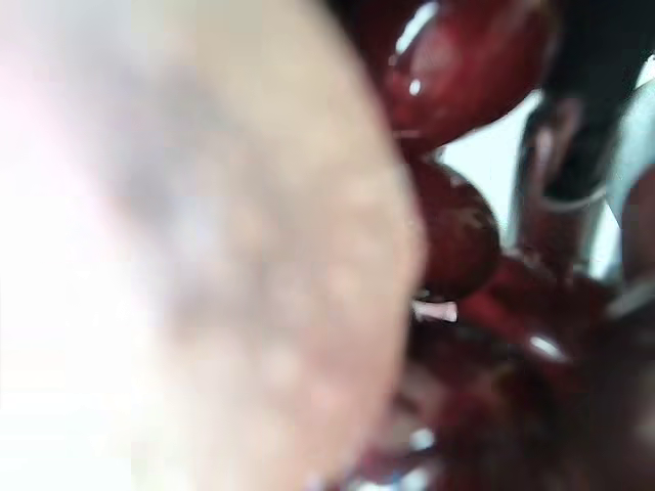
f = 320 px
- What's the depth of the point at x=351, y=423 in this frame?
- Approximately 6.4 centimetres.
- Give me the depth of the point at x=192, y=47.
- 5.2 centimetres.
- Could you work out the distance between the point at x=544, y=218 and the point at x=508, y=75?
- Somewhere around 4.4 centimetres.
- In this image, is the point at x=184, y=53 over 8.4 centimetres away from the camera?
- no
